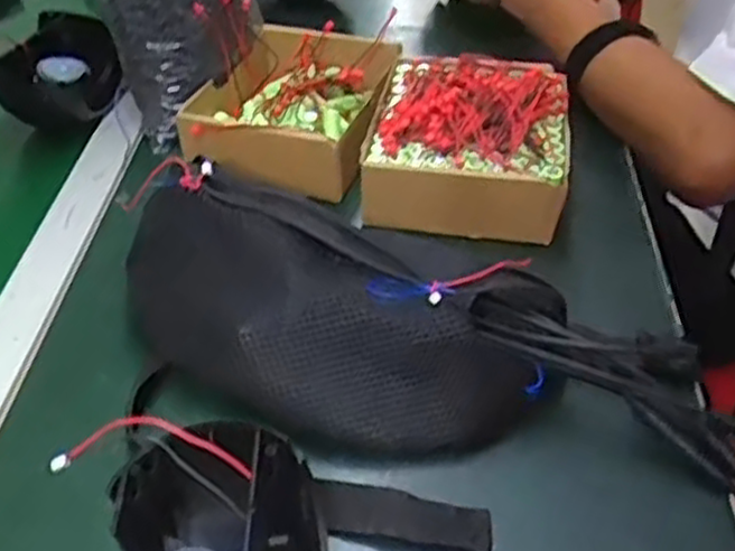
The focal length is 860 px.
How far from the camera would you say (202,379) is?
0.480 meters

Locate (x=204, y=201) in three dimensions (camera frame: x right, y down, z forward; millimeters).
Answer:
(-100, -46, 523)

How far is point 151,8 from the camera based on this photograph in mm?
637

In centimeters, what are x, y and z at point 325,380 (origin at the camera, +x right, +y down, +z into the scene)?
(-2.3, 5.7, 46.5)

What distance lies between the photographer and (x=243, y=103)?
67.1 cm

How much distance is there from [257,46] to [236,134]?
0.112 meters

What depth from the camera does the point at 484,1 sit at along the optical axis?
2.541ft

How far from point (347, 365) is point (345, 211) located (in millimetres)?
187

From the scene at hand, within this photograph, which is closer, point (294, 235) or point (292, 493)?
point (292, 493)

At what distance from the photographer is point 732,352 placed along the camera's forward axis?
95.7 cm

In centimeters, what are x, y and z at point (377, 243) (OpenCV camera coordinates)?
(0.5, -1.8, 48.8)

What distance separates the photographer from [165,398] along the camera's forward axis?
49.1 centimetres

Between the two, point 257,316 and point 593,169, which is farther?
point 593,169

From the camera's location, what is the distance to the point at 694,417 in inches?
18.14

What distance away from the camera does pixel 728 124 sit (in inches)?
23.28

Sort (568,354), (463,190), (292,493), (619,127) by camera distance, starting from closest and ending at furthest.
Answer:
(292,493) < (568,354) < (463,190) < (619,127)

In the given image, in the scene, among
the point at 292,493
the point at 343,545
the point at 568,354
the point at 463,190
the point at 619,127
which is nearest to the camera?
the point at 292,493

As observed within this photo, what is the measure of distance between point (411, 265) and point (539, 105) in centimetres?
19.7

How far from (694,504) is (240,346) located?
0.825 ft

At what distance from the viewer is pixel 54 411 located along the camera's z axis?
494 millimetres

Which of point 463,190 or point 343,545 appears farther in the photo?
point 463,190

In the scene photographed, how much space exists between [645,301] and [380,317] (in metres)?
0.244

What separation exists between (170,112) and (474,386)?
1.158 feet
